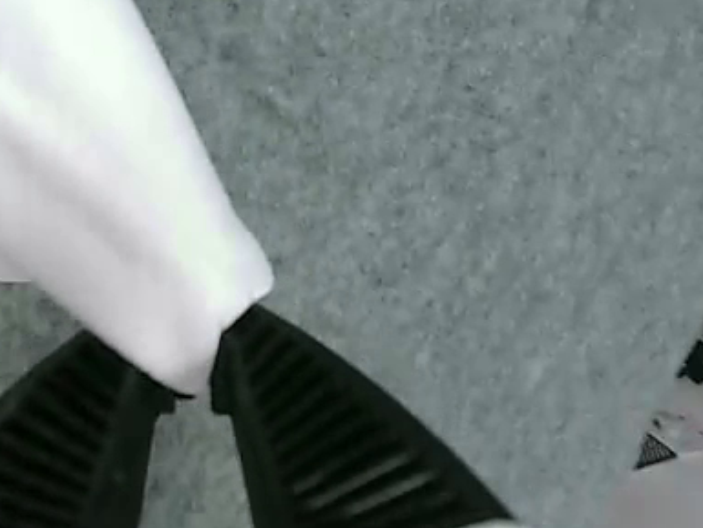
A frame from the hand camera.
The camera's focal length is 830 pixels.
The spot at pixel <79, 519> lies at roughly 3.4 inches from the camera.
The camera is separated from the spot at pixel <462, 331> by 12.8 inches.
Of the spot at pixel <214, 464> and the spot at pixel <230, 176>, the lower depth value goes to the spot at pixel <230, 176>.
In the real scene, the spot at pixel <230, 176> and the spot at pixel <79, 519> are separated by 6.0 inches, point to point.
As for the spot at pixel <599, 116> and the spot at pixel <249, 200>, the farther away is the spot at pixel <599, 116>.
distance from the spot at pixel <214, 464> to the spot at pixel <484, 212> is roughly 5.0 inches
